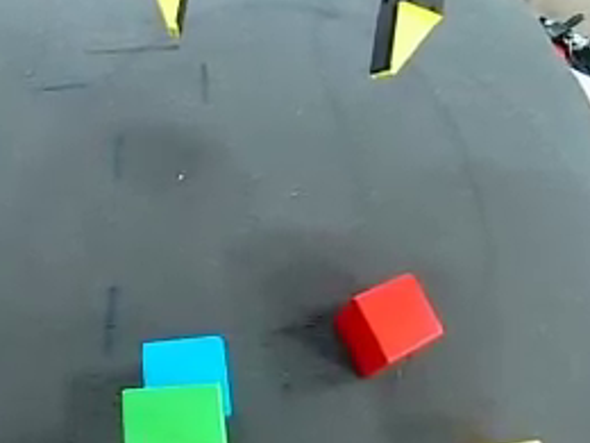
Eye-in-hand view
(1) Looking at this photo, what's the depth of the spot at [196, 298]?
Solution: approx. 20.6 centimetres
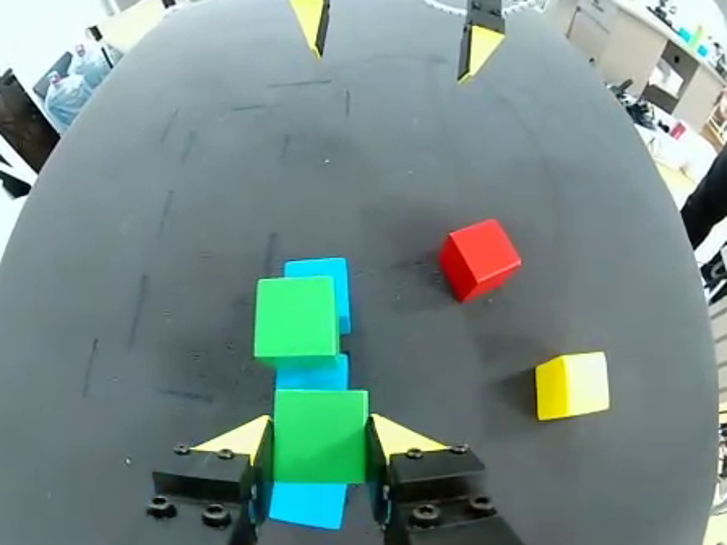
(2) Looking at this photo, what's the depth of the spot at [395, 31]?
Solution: approx. 33.0 centimetres
